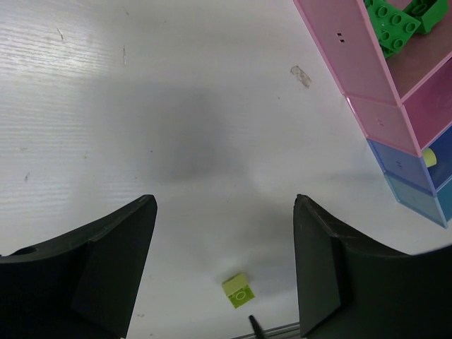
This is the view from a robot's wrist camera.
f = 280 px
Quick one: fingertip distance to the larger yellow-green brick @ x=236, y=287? It's 24.1 centimeters.
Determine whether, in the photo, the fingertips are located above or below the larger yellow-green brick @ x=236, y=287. In the photo, the fingertips are above the larger yellow-green brick @ x=236, y=287.
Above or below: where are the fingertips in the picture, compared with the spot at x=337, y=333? The fingertips appear above the spot at x=337, y=333 in the picture.
